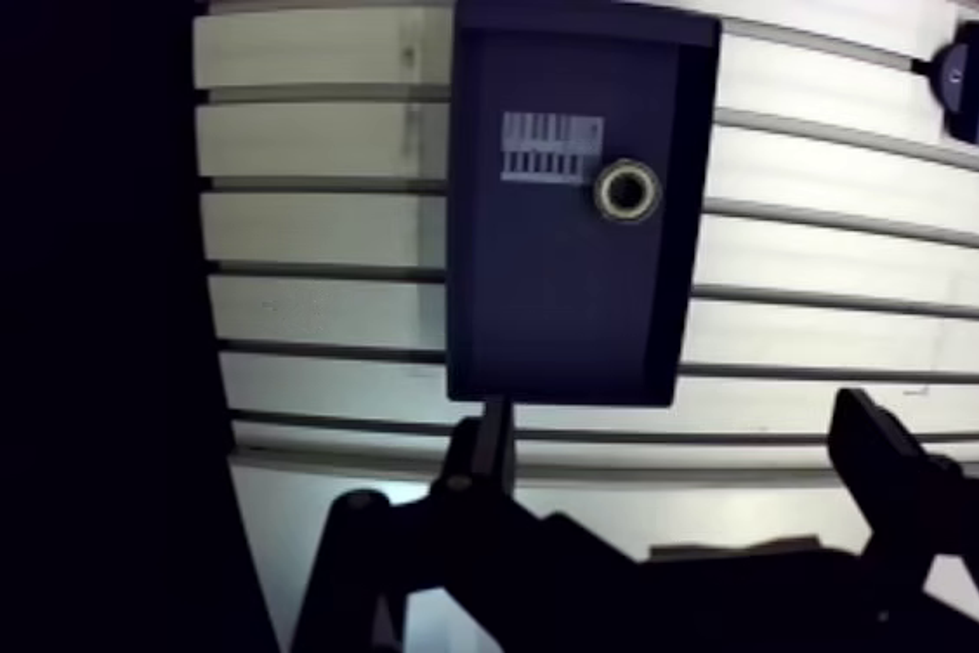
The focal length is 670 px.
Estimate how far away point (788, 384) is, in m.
0.40
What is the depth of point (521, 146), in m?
0.33
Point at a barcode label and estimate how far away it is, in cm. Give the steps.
Position in the image: (552, 141)
Edge pixels: (503, 146), (601, 151)
Size in the image = sqrt((601 - 503)^2 + (151 - 146)^2) = 98 px
Actual size ≈ 5.0 cm
Distance = focal length * actual size / size in the image = 670 * 5.0 / 98 = 34.2 cm
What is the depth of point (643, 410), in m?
0.41
